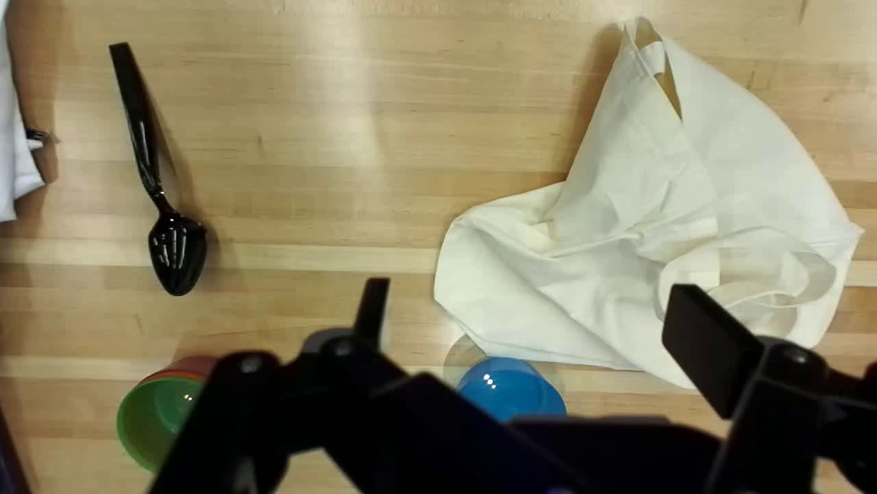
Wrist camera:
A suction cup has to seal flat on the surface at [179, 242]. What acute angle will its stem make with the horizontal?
About 78 deg
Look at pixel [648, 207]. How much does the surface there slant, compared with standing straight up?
About 87 deg
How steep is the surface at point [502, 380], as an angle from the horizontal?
About 2 deg
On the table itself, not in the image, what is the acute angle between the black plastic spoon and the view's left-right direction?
About 85 deg
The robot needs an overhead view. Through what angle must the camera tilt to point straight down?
About 19 deg
